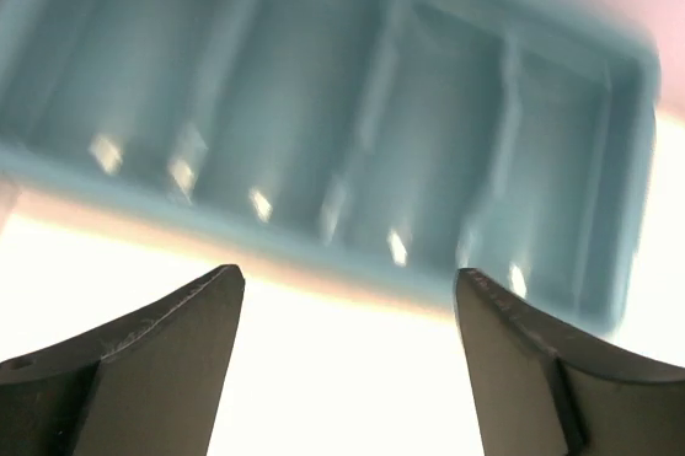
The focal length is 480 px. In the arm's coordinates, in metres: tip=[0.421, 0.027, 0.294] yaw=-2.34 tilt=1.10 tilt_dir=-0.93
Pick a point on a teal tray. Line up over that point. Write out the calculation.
Teal tray: at (630, 165)
Where the gripper would land: (263, 300)
Error right in the image ≈ 0.304 m
Error up in the image ≈ 0.120 m
Image right, in the arm's axes = (cos(yaw), sin(yaw)) = (cos(-2.34), sin(-2.34)) = (-0.696, -0.718)
Image up, in the arm's axes = (-sin(yaw), cos(yaw)) = (0.718, -0.696)
Move = error right × image right + error up × image up = 0.304 × (-0.696, -0.718) + 0.120 × (0.718, -0.696) = (-0.125, -0.302) m
Target = tip + move = (0.421, 0.027) + (-0.125, -0.302) = (0.296, -0.275) m
Length of the move = √((-0.125)² + (-0.302)²) = 0.327 m
Lined up to begin with (within 0.02 m)? 0.327 ≥ 0.02, so no
